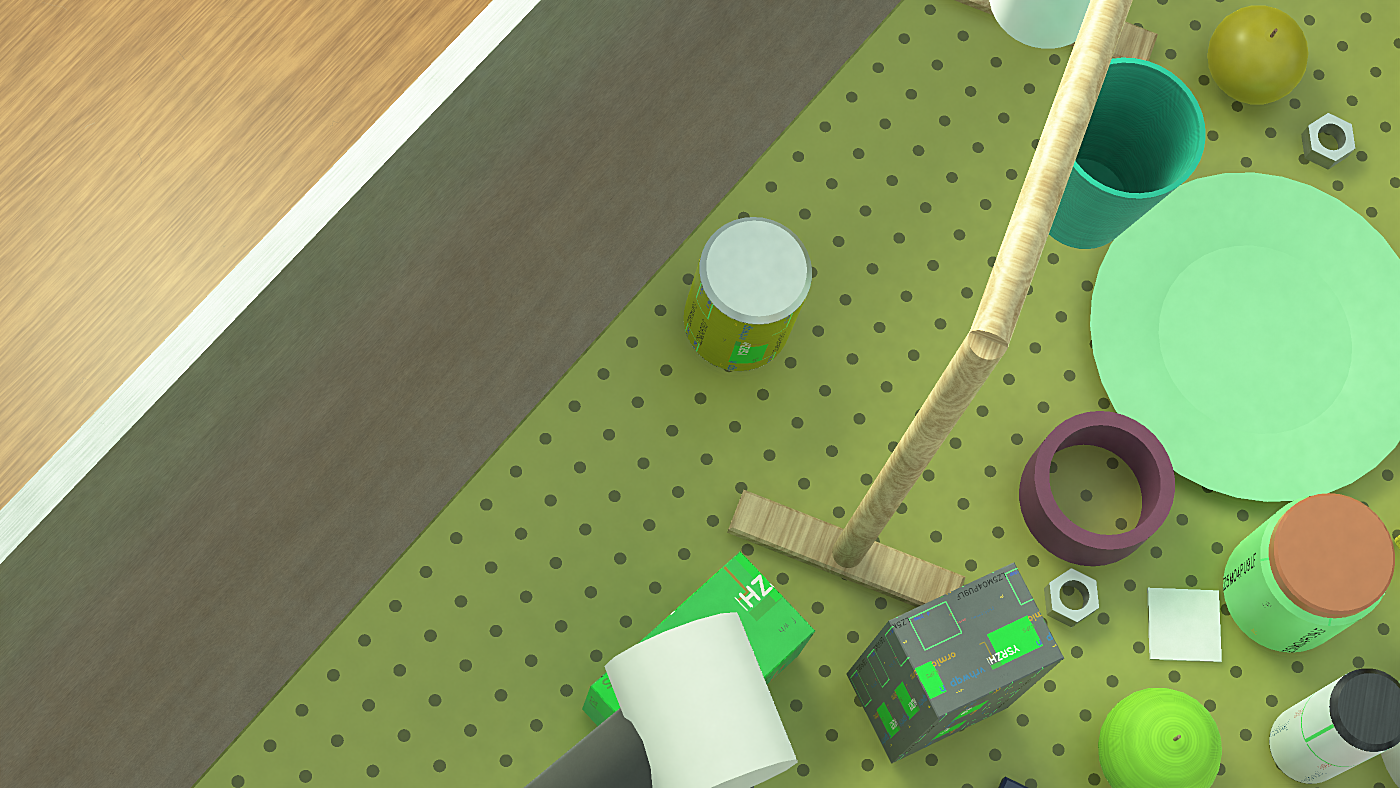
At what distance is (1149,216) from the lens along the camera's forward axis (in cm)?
196.0

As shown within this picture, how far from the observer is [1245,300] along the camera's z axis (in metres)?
1.96

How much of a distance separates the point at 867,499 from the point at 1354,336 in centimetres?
43.7

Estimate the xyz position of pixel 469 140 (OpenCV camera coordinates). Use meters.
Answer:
(-0.139, -0.153, 1.682)

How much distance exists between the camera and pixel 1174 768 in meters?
1.79

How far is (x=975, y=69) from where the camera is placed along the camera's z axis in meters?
1.99

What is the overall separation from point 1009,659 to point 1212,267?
40.4cm

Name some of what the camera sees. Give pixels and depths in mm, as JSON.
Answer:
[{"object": "cup", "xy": [1129, 153], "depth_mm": 1609}, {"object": "can", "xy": [747, 293], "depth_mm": 1808}]

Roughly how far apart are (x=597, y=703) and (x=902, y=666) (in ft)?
0.66

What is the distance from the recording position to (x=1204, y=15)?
6.646 feet

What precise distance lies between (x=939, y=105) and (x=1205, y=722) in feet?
1.58

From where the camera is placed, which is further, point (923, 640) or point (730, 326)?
point (730, 326)

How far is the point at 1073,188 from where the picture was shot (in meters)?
1.53

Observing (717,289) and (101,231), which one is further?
(101,231)

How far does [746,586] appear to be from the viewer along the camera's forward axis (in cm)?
178.2

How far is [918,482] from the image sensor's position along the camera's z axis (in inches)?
74.74

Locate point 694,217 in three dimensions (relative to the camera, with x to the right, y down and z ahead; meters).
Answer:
(-0.005, -0.163, 2.577)

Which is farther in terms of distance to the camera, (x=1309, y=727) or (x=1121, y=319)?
(x=1121, y=319)
